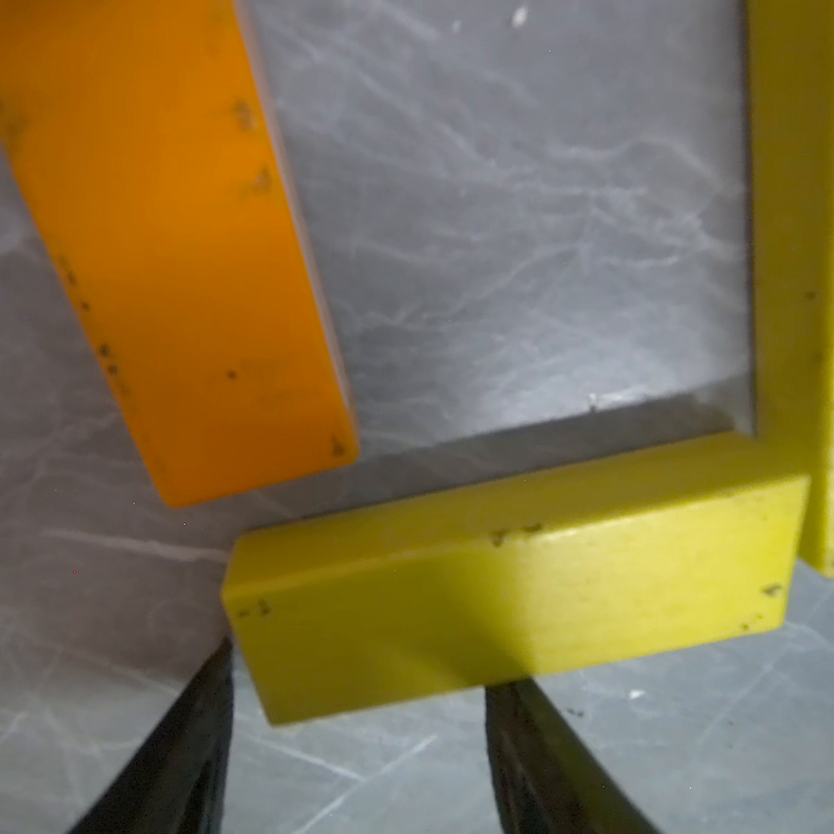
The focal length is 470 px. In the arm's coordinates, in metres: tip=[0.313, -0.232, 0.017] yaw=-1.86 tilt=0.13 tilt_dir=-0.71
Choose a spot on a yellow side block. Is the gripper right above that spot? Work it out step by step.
Yellow side block: pixel (621, 557)
Going straight down, the gripper lands at: (363, 666)
Error right in the picture ≈ 0.040 m
Error up in the picture ≈ 0.035 m
Picture right, in the arm's axes = (cos(yaw), sin(yaw)) = (cos(-1.86), sin(-1.86)) = (-0.285, -0.958)
Picture up, in the arm's axes = (-sin(yaw), cos(yaw)) = (0.958, -0.285)
Move = error right · picture right + error up · picture up = 0.040 · (-0.285, -0.958) + 0.035 · (0.958, -0.285) = (0.022, -0.048) m
New position = tip + move = (0.313, -0.232) + (0.022, -0.048) = (0.335, -0.280) m
Length of the move = √(0.022² + (-0.048)²) = 0.053 m
Lined up (within 0.02 m)? 0.053 ≥ 0.02, so no
